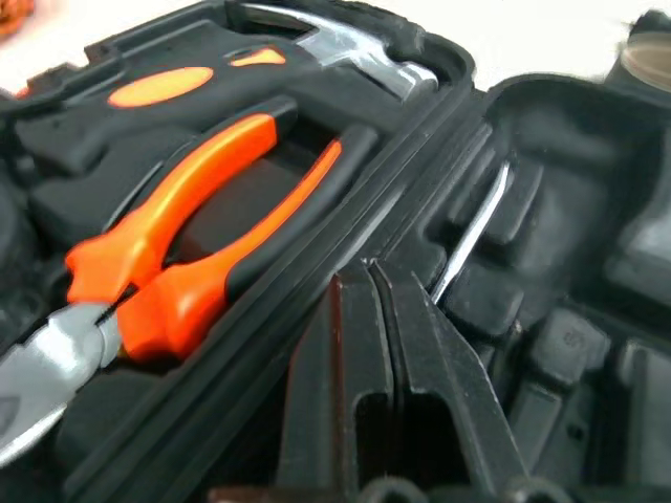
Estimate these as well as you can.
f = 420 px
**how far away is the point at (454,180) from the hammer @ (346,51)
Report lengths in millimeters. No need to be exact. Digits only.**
81

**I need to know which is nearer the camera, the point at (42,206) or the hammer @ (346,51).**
point at (42,206)

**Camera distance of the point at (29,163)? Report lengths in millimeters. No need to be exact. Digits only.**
124

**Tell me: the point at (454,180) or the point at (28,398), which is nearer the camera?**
point at (28,398)

